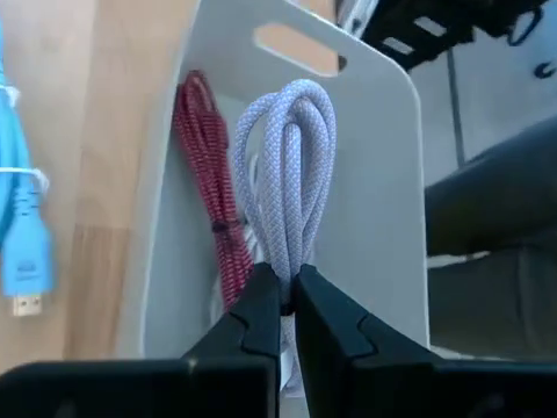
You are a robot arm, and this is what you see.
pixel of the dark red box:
can't see any dark red box
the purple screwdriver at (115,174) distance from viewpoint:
not in the image
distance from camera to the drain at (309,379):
can't see any drain
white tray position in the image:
(383,221)
